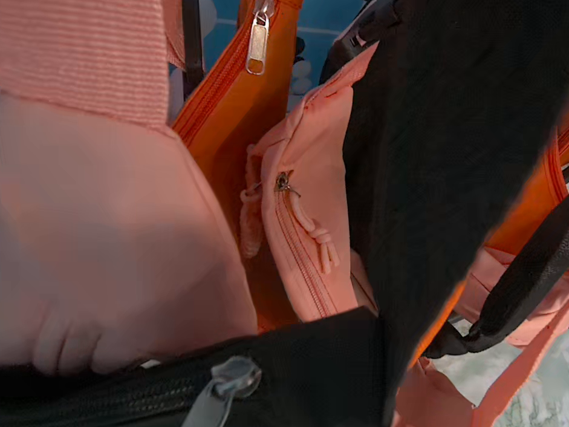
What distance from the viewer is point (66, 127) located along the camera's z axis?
0.105 m

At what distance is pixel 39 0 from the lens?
8.9 centimetres

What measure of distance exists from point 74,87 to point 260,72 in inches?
5.86

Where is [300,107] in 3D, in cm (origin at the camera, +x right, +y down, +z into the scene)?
(1.2, -5.8, 24.3)

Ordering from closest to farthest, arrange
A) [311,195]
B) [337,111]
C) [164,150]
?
1. [164,150]
2. [337,111]
3. [311,195]

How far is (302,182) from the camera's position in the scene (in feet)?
0.871

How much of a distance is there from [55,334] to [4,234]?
0.029m

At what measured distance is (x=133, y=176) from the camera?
0.110 m

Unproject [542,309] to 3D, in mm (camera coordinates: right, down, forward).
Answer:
(174, 60, 243)

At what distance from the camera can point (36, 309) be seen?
0.125m

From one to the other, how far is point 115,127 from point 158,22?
26 mm

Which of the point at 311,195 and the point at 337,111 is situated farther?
the point at 311,195

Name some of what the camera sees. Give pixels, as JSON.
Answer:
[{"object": "black bag", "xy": [177, 390]}]

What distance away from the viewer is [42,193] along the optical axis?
113 millimetres

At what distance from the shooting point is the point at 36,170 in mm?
111

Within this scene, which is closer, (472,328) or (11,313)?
(11,313)

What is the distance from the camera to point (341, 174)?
0.913 feet

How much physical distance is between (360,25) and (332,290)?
0.509 ft
